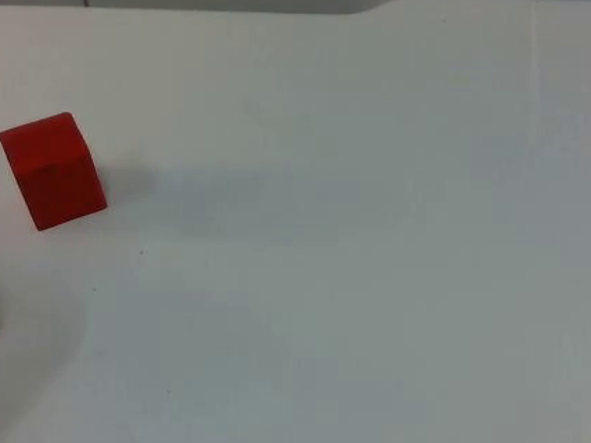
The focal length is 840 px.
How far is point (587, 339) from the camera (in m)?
0.483
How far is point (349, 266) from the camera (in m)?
0.528
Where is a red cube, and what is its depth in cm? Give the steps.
Pixel: (50, 170)
Endpoints: (35, 120), (71, 219)
Size in pixels = sqrt((71 - 35)**2 + (219 - 120)**2) = 105 px
Real size ~ 6.7 cm
Distance = focal length * real size / size in pixels = 840 * 6.7 / 105 = 53.6 cm
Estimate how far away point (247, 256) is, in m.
0.538
